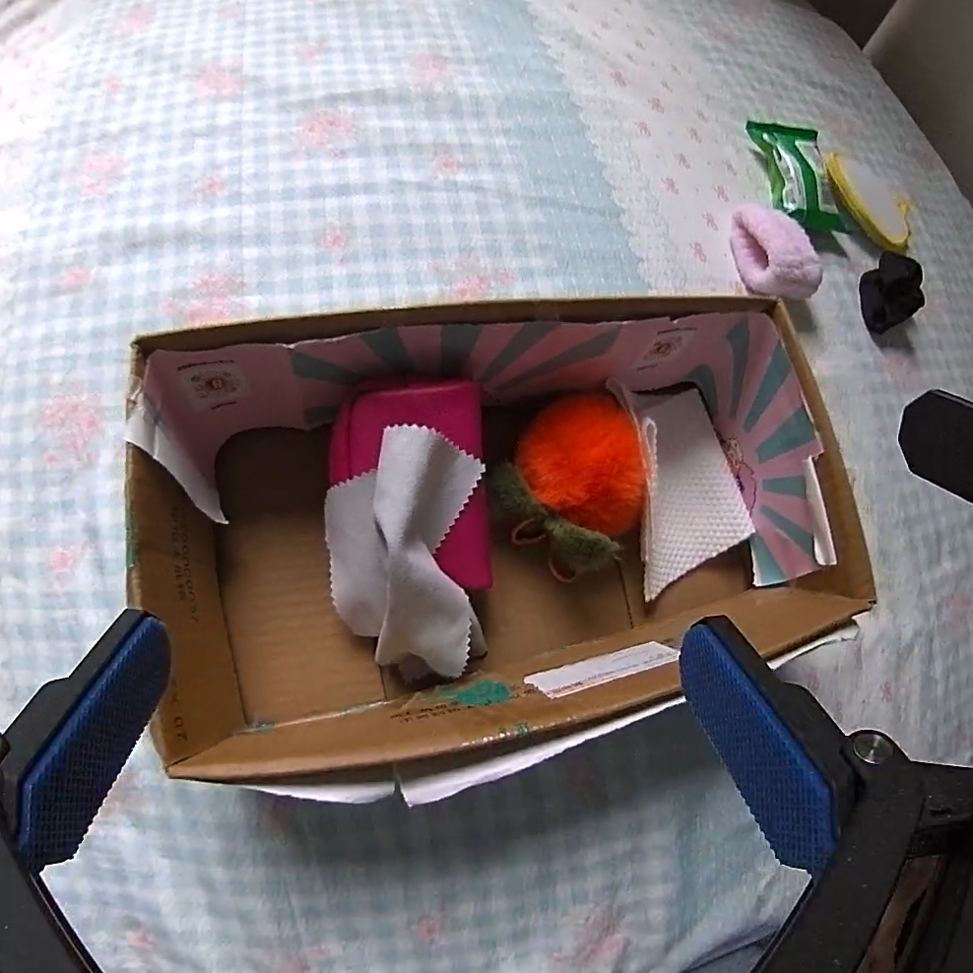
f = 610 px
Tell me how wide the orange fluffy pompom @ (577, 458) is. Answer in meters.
0.07 m

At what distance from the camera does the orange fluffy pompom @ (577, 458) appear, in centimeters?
28 cm

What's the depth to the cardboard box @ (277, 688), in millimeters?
282 mm

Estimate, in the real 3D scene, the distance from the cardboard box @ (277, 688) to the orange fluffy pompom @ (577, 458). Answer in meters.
0.19 m

